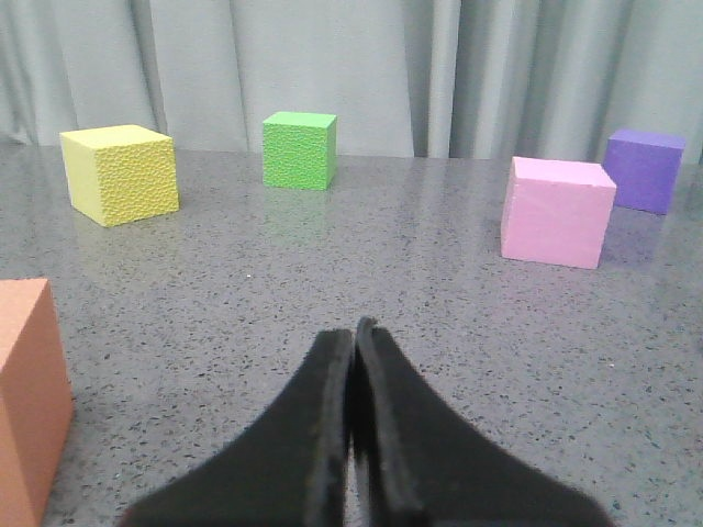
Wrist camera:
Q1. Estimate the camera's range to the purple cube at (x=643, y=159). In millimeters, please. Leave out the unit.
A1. 477

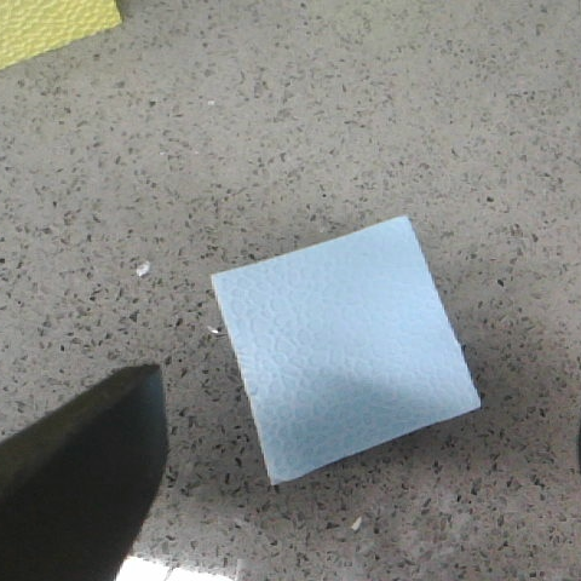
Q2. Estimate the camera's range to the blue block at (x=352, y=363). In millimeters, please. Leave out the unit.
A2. 162

